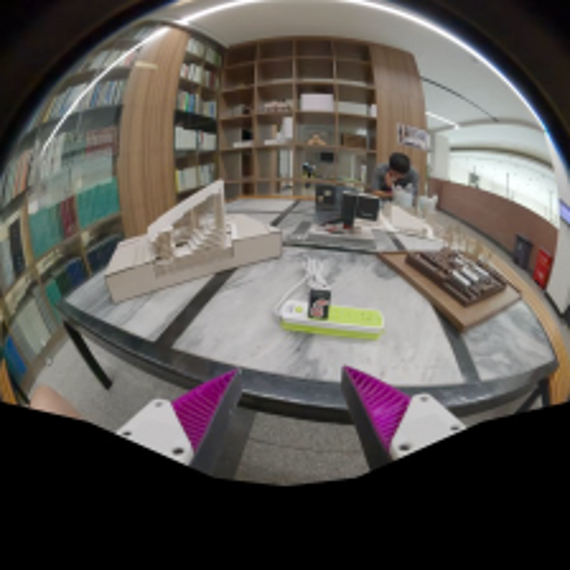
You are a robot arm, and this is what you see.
Input: is there a yellow-green power strip here
Output: yes
Input: dist the grey marble-look table near (243, 319) to the surface at (97, 291)?
Output: about 52.4cm
